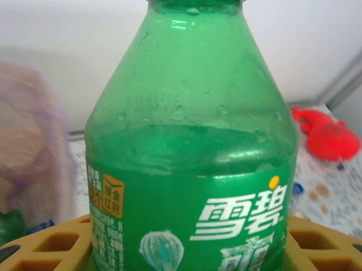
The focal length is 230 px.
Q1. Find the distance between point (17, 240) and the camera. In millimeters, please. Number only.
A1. 67

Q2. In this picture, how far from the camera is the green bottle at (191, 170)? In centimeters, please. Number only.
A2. 4.3

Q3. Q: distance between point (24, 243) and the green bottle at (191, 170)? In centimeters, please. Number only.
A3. 5.8

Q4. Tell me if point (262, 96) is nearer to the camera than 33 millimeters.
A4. No.

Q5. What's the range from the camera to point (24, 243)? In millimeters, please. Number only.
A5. 66

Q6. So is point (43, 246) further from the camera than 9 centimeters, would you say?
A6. No.

